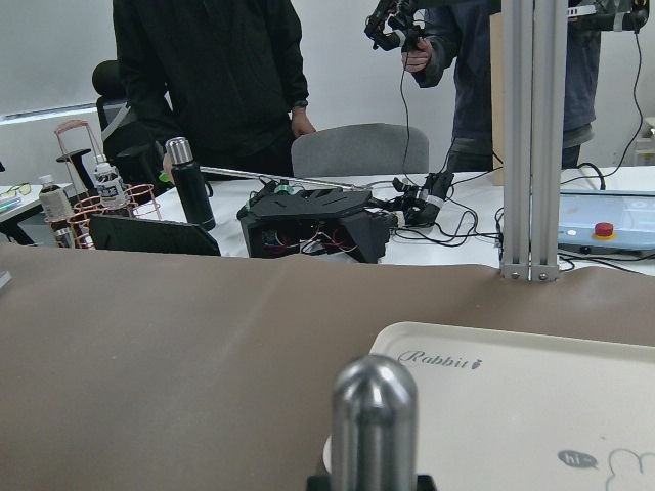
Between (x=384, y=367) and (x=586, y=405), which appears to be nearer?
(x=384, y=367)

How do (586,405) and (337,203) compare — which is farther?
(337,203)

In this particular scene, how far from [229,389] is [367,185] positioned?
0.912 m

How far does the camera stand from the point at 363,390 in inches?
4.74

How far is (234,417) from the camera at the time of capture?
1.605 ft

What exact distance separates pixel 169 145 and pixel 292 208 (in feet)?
1.404

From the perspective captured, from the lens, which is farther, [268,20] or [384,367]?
[268,20]

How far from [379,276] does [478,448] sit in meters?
0.319

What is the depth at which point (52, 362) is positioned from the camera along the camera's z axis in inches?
24.97

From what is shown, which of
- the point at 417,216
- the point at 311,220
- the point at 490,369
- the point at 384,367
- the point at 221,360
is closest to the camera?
the point at 384,367

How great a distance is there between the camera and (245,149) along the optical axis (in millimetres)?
1629

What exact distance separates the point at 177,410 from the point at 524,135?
49.1cm

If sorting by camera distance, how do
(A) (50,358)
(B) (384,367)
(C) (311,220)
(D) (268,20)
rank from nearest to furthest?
(B) (384,367) → (A) (50,358) → (C) (311,220) → (D) (268,20)

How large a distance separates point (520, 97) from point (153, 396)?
53.1 centimetres

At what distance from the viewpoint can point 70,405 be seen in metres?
0.550

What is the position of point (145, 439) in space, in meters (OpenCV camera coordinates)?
(-0.187, 0.199, 0.482)

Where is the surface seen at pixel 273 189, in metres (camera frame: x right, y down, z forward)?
(-0.133, -0.132, 1.146)

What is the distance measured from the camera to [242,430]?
47.2 cm

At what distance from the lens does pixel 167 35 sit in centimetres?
146.3

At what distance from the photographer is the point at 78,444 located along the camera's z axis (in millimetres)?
491

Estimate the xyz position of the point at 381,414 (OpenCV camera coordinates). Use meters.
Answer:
(0.013, 0.042, 0.116)

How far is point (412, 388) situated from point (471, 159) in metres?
1.516

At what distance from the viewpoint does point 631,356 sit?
18.39 inches
